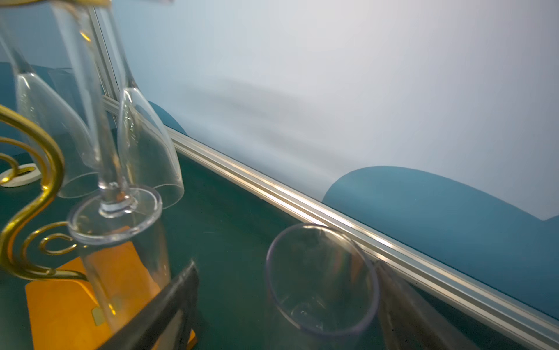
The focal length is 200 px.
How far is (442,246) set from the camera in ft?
0.961

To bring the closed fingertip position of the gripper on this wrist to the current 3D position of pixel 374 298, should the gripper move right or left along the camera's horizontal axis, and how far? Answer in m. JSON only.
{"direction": "right", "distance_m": 0.043}

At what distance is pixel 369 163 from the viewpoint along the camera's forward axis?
0.305 meters

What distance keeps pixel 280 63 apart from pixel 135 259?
0.302 m

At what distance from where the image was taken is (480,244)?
26.3cm

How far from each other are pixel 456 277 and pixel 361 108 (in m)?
0.259

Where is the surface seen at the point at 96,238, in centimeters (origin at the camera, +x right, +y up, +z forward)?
(-9.9, -3.8, 10.5)

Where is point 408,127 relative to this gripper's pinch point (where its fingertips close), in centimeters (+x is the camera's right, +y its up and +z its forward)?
(16.5, 9.4, 15.8)

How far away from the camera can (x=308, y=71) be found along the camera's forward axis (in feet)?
0.989

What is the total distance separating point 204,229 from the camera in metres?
0.388

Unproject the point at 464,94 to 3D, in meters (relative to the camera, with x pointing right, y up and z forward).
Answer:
(0.198, 0.068, 0.210)

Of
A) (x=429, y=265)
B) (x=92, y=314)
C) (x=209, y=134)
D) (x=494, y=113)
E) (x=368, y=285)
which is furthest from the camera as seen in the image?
(x=209, y=134)

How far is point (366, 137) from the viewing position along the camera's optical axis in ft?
0.953

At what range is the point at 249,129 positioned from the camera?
1.379ft

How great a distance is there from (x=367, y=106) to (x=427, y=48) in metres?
0.083

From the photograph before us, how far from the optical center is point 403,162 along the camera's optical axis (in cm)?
27.6

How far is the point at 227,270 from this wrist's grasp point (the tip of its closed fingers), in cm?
27.3

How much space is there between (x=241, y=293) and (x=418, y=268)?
0.862 feet

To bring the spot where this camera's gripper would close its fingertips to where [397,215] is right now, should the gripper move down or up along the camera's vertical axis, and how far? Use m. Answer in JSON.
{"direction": "down", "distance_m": 0.028}

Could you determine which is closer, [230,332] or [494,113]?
[494,113]

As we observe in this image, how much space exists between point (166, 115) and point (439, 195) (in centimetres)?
67.7

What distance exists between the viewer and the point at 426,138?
24.7 cm

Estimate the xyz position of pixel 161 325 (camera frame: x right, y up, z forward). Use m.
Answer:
(-0.042, -0.053, 0.069)

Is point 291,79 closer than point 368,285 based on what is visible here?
No

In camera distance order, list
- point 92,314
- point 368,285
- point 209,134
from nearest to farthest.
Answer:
point 368,285, point 92,314, point 209,134

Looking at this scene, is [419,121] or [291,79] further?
[291,79]

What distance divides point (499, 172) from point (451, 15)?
6.58 inches
